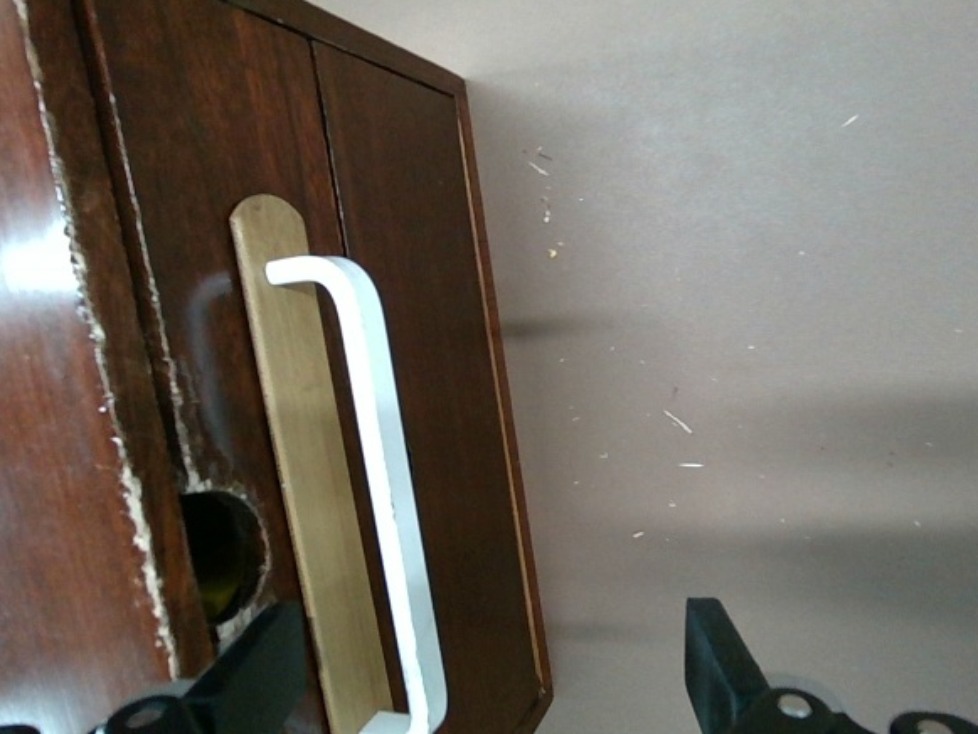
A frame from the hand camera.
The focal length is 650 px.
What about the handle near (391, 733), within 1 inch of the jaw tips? no
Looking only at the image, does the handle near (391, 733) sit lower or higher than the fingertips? lower
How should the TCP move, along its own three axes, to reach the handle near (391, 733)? left: 3.8 cm, down: 5.9 cm, forward: 4.4 cm
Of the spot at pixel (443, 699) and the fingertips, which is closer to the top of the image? the fingertips
